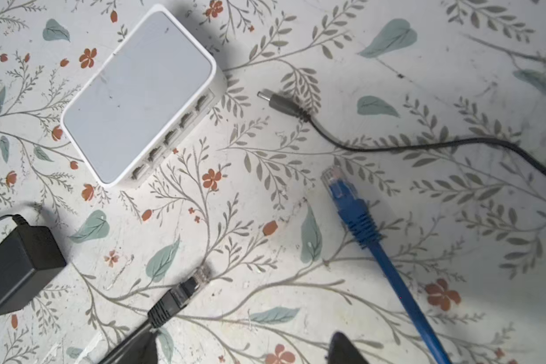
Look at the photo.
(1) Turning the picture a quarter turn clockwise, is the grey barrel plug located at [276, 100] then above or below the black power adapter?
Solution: below
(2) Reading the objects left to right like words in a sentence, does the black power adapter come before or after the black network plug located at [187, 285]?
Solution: before
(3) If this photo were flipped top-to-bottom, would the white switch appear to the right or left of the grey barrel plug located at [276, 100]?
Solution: left
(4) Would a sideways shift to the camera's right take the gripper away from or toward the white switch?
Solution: away from
